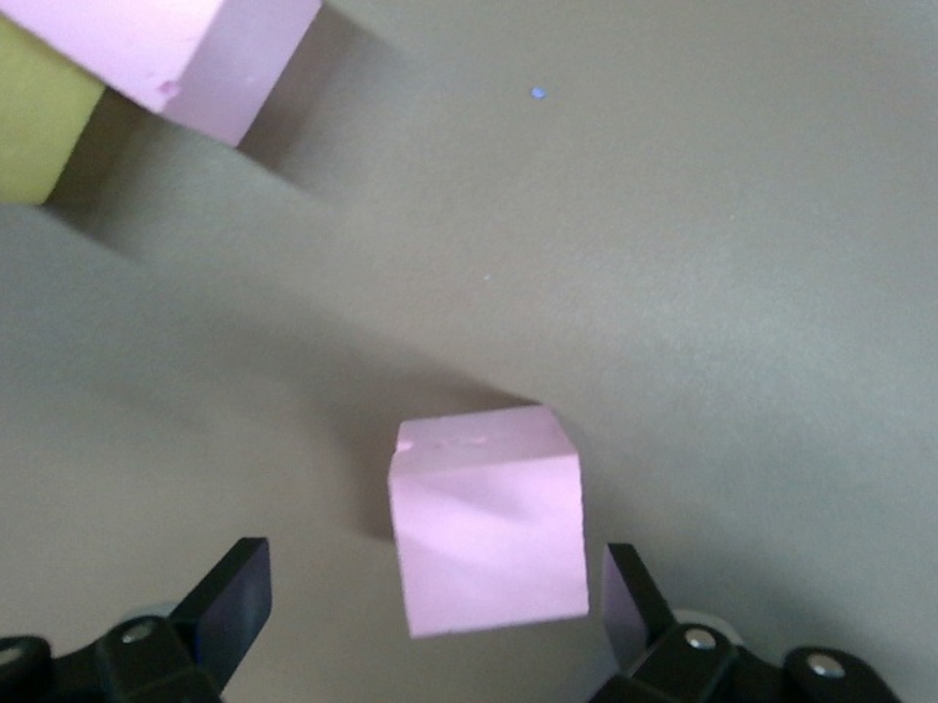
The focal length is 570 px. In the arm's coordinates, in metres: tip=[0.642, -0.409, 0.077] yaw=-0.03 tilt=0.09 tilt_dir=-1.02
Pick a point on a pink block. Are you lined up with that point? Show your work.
Pink block: pixel (491, 535)
Where the gripper would land: (438, 536)
Error right in the picture ≈ 0.017 m
Error up in the picture ≈ 0.000 m
Picture right, in the arm's axes = (cos(yaw), sin(yaw)) = (cos(-0.03), sin(-0.03)) = (1.000, -0.030)
Picture up, in the arm's axes = (-sin(yaw), cos(yaw)) = (0.030, 1.000)
Move = error right × picture right + error up × picture up = 0.017 × (1.000, -0.030) + 0.000 × (0.030, 1.000) = (0.017, -0.001) m
Goal = tip + move = (0.642, -0.409) + (0.017, -0.001) = (0.659, -0.410) m
Distance to move = √(0.017² + (-0.001)²) = 0.017 m
Lined up (within 0.02 m)? 0.017 < 0.02, so yes
